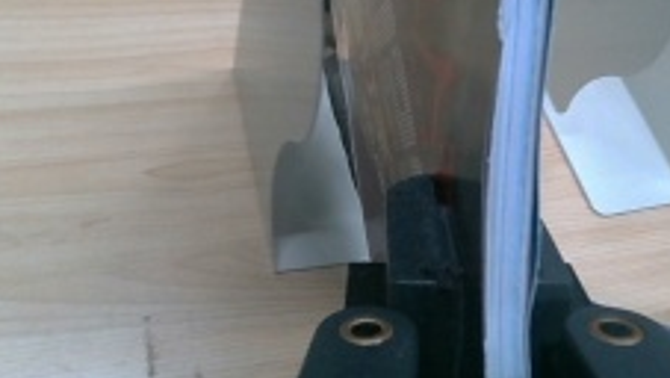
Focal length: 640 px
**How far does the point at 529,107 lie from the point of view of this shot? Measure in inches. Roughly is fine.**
3 in, roughly.

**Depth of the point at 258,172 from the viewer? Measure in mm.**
Approximately 352 mm.

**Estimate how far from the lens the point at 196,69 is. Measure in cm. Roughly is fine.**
40 cm or so.

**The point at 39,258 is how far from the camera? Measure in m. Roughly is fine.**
About 0.32 m from the camera.

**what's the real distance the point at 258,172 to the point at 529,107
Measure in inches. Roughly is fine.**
Around 11 in.

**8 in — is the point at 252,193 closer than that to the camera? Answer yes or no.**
no

